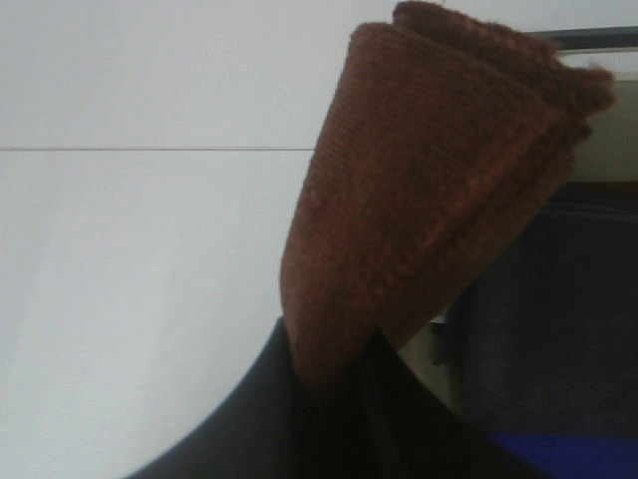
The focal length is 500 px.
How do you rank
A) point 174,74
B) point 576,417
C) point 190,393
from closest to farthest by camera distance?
point 576,417, point 190,393, point 174,74

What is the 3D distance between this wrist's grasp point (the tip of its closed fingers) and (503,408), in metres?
0.32

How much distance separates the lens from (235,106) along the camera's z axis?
21.83 inches

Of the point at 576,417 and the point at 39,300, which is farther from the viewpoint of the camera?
the point at 39,300

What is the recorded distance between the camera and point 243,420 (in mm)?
74

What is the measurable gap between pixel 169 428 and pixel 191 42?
1.378ft

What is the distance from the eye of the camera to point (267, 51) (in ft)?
1.85

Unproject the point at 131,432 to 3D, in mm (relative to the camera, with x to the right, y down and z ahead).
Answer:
(-175, 195, 468)

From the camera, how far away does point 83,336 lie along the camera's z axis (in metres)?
0.51

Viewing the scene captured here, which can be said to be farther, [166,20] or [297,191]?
[166,20]

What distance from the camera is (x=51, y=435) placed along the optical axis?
1.588 feet

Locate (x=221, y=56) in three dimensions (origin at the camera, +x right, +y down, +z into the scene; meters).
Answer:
(-0.112, -0.190, 0.575)

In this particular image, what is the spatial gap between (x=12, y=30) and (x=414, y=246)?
74.6 cm

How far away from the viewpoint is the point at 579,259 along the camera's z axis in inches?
15.53

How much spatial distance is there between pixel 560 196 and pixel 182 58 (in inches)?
17.00

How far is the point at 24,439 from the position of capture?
0.49 meters

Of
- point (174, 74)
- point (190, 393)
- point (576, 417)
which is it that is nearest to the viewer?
point (576, 417)

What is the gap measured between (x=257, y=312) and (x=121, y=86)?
324 millimetres

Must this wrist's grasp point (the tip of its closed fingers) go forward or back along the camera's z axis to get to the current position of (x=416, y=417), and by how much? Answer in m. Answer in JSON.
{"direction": "back", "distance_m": 0.045}

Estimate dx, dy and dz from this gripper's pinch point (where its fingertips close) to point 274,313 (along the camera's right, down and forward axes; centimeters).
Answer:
(-4.3, 5.6, 35.5)

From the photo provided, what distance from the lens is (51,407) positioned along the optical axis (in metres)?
0.49

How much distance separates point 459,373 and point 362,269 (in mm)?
346

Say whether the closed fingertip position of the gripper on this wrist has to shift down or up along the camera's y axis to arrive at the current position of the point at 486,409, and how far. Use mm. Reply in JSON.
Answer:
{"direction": "down", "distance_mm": 112}

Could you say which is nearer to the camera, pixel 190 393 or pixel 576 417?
pixel 576 417

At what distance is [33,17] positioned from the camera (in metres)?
0.65

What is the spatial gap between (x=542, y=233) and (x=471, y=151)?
355 millimetres

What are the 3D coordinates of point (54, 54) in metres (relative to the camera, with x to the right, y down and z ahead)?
(-0.329, -0.209, 0.626)
